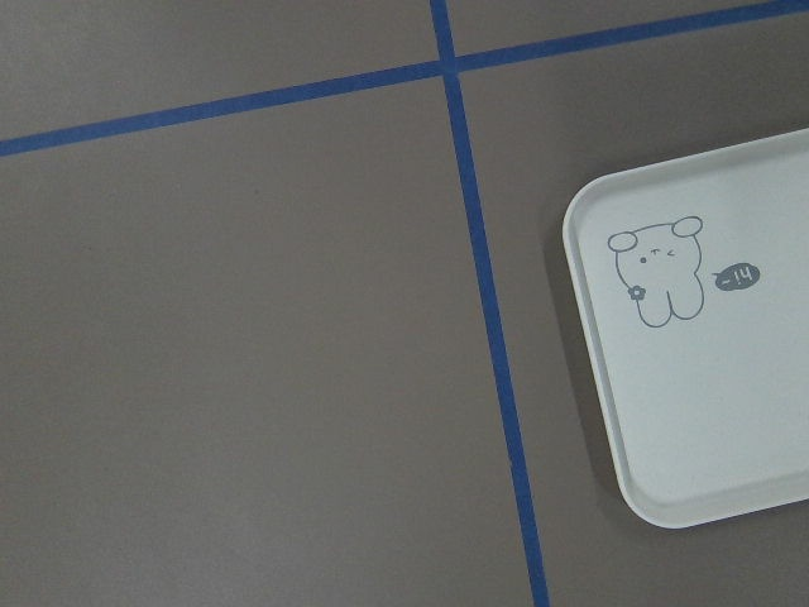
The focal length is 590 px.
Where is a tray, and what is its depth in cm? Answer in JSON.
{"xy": [721, 419], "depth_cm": 36.5}
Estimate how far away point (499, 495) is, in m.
0.370
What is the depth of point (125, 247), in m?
0.371
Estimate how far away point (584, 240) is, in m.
0.365
